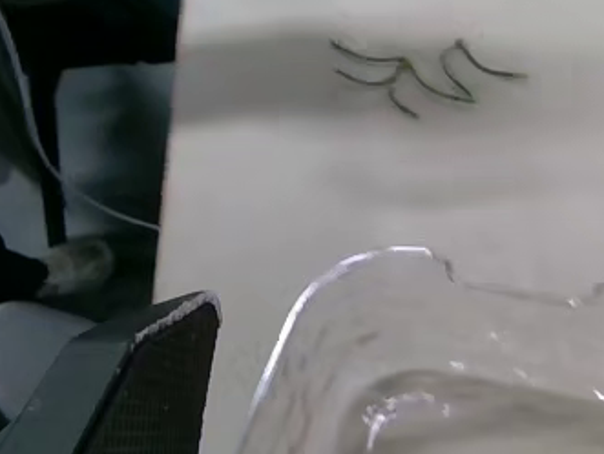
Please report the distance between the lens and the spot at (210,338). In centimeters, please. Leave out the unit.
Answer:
10.2
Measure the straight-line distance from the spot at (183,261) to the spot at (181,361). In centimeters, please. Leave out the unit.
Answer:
28.1
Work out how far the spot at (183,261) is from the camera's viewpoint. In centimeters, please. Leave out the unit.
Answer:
36.6
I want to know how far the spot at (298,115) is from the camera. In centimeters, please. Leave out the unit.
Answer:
41.4
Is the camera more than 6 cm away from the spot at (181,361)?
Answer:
Yes
